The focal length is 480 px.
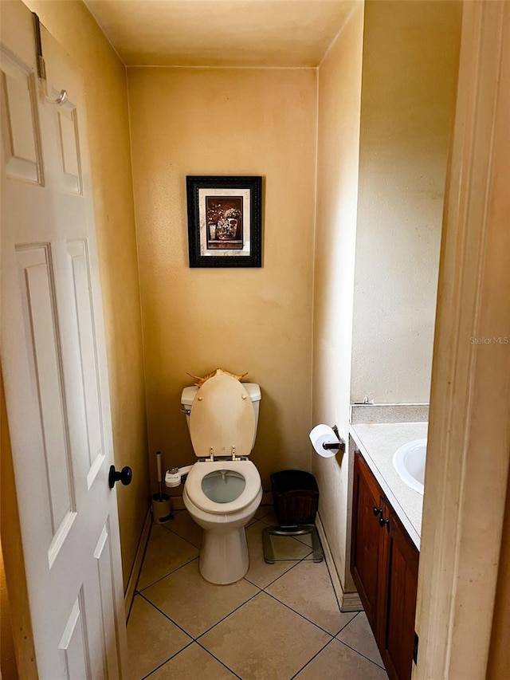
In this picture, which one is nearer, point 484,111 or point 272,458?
point 484,111

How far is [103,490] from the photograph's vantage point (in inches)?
52.2

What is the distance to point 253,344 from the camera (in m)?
2.73

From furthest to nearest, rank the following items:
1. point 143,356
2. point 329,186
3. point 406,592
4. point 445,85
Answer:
point 143,356 > point 329,186 > point 445,85 > point 406,592

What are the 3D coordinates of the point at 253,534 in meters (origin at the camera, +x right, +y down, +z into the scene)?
(-0.01, 1.09, 2.70)

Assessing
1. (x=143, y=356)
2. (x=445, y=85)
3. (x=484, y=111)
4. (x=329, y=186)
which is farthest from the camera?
(x=143, y=356)

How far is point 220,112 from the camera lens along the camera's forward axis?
96.7 inches

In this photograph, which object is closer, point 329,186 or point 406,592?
point 406,592

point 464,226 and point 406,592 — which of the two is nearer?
point 464,226

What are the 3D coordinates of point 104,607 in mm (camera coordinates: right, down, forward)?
(-409, 728, 1312)

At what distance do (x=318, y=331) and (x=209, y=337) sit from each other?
0.61 metres

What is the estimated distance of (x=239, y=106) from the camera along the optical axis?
2.46m

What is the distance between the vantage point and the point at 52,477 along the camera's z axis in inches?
37.8

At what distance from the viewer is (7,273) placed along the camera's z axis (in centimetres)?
76

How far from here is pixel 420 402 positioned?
2027mm

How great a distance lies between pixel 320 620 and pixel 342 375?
1074 mm

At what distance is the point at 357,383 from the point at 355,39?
51.3 inches

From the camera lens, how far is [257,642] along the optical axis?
6.57 feet

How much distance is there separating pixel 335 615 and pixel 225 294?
1.64 m

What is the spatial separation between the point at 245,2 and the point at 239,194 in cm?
92

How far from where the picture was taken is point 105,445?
4.50 feet

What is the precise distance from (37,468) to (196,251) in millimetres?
1849

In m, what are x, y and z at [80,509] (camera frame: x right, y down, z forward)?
(-0.41, 0.39, 1.12)
